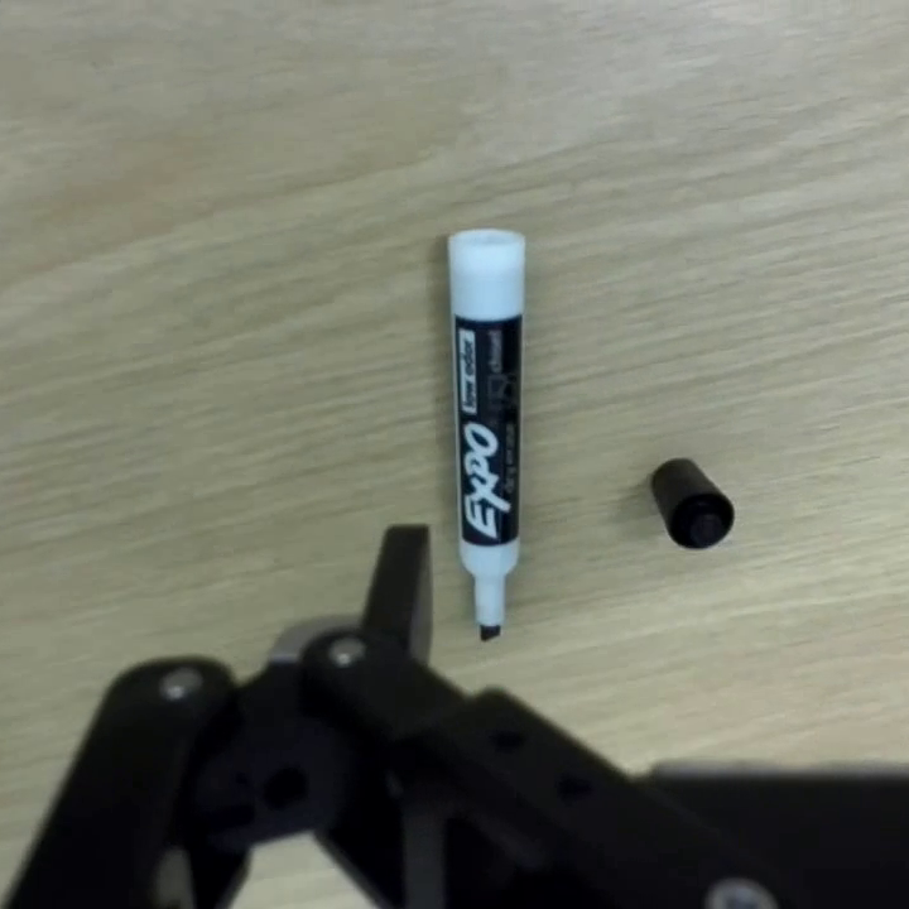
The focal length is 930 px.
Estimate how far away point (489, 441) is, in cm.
23.2
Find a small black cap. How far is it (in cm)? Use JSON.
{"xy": [695, 509], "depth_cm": 24.7}
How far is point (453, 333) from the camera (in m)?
0.223
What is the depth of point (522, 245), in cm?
21.6
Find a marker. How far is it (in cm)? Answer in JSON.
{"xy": [481, 250], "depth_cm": 21.1}
